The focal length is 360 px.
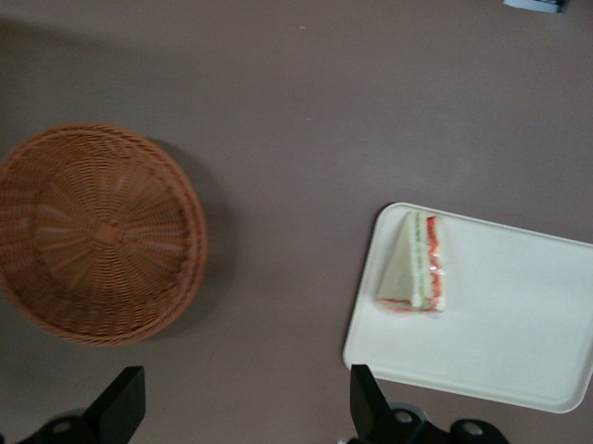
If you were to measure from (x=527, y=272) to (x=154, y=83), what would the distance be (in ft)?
1.960

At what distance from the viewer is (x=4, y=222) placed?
18.56 inches

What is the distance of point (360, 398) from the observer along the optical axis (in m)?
0.130

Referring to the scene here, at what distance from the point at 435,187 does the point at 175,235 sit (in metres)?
0.373

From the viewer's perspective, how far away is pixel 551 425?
55.8 cm

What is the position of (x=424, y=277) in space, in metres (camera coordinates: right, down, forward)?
(0.156, 0.063, 0.445)

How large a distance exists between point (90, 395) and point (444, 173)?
626 mm

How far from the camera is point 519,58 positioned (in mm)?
487

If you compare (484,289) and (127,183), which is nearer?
(127,183)

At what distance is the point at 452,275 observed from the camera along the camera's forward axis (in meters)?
0.527

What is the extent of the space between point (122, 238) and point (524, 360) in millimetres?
621

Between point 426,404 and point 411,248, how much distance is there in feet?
0.871

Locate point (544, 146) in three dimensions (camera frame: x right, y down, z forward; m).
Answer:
(0.346, -0.113, 0.503)

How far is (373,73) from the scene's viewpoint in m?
0.488

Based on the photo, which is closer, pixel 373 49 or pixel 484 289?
pixel 373 49

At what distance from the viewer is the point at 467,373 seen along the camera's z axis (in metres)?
0.546

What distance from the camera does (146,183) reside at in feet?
1.599

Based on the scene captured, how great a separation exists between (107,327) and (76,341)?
41 mm

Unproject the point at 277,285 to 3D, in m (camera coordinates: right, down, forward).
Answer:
(-0.032, 0.086, 0.528)

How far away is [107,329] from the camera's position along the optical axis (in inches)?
19.20
